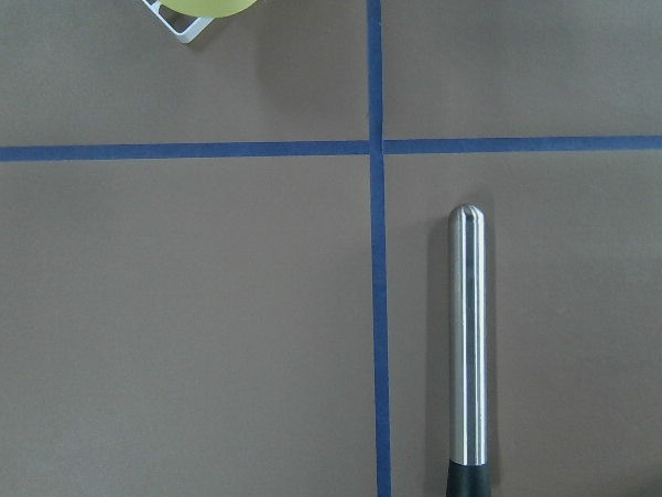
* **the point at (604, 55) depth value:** 35.6 cm
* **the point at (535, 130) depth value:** 35.6 cm
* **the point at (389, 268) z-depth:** 35.4 cm
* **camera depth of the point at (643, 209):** 35.8 cm
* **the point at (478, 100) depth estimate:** 35.4 cm
